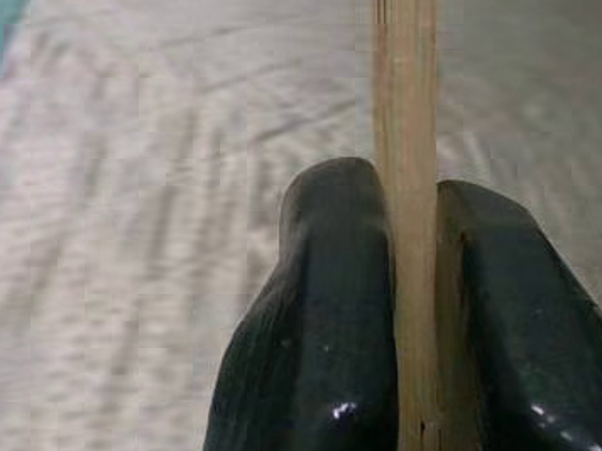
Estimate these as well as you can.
Of the spot at pixel column 26, row 445 and the spot at pixel column 574, row 206, which lies nearer to the camera? -> spot at pixel column 26, row 445
Looking at this photo, is the spot at pixel column 76, row 389 or the spot at pixel column 388, row 357 farther from where the picture was taken? -> spot at pixel column 76, row 389
How far away from the viewer does the spot at pixel column 51, row 379 sit, in cm? Leave out the unit. -> 46.6
Tell me how far it is between the spot at pixel column 26, row 445 and the spot at pixel column 76, row 389. (in cm) Leave out the unit. -> 4.3
How far is the spot at pixel column 222, row 166 from where the picture was taken, in cm? Leave out the unit. -> 65.0
